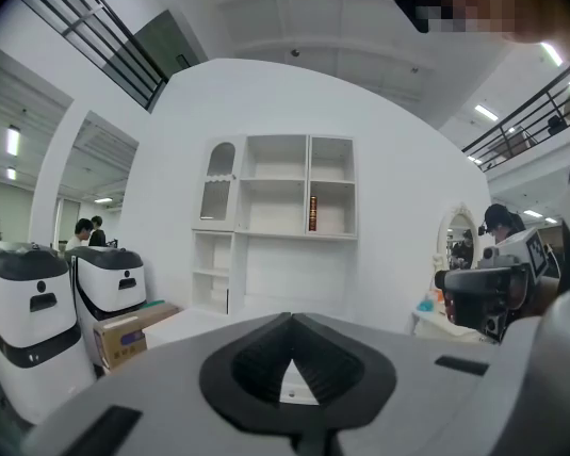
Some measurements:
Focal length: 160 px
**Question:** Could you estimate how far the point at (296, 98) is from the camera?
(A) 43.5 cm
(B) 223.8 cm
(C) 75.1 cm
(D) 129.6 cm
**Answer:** (D) 129.6 cm

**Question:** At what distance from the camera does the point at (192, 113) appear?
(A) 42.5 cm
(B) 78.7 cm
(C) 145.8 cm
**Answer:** (C) 145.8 cm

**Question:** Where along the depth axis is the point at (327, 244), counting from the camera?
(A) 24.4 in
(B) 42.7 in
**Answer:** (B) 42.7 in

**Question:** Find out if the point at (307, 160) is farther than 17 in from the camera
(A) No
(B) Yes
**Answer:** (B) Yes

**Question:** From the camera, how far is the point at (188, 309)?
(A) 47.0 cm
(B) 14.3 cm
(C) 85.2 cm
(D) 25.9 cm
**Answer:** (C) 85.2 cm

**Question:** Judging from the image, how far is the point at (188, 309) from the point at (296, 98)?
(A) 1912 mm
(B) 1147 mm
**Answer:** (A) 1912 mm

